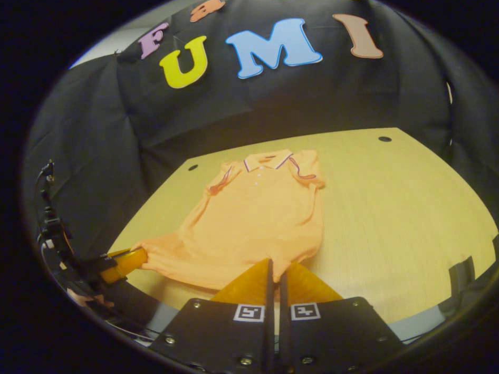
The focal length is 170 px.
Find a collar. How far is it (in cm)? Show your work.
Position in the image: (268, 159)
Opposite edges: (244, 164), (287, 158)
Size in the image = √((287 − 244)² + (164 − 158)²) = 43 px
Actual size ≈ 15.2 cm
Distance = focal length × actual size ÷ size in the image = 170 × 15.2 ÷ 43 = 60.1 cm
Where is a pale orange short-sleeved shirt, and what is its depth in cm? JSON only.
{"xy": [254, 221], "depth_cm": 35.9}
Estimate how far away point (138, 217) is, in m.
0.486
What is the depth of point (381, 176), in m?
0.380
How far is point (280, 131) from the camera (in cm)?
70.9
